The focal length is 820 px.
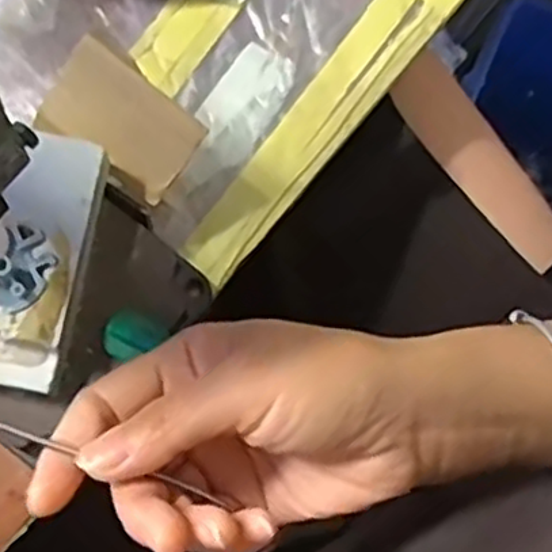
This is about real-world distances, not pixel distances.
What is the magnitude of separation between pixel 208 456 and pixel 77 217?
4.72 inches

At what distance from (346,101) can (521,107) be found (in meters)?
0.723

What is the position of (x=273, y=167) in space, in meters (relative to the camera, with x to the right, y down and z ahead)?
(-0.002, -0.055, 0.412)

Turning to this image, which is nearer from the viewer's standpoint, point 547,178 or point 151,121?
point 151,121

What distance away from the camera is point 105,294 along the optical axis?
1.182 feet

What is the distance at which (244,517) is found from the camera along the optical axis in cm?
25.3

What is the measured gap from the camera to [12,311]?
0.328 meters

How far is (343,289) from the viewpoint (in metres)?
0.473

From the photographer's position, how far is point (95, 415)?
0.271 m

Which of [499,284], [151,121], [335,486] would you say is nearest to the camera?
[335,486]

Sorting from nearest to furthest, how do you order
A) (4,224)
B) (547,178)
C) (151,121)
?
1. (4,224)
2. (151,121)
3. (547,178)

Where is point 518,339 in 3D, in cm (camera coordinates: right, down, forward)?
(8.6, 2.3, 29.8)

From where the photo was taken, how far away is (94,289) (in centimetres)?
36.1

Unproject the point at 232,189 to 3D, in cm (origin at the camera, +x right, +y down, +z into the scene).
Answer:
(-2.2, -4.3, 40.6)

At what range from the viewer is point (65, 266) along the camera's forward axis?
33.5cm

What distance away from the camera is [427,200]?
481 millimetres

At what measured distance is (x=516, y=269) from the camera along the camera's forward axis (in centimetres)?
48.7

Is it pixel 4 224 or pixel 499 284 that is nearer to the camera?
pixel 4 224

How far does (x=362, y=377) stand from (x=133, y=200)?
16.1cm

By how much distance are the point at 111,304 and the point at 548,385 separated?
0.599ft

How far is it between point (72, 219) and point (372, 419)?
0.520ft

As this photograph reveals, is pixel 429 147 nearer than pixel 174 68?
No

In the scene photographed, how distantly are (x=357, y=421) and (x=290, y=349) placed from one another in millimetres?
30
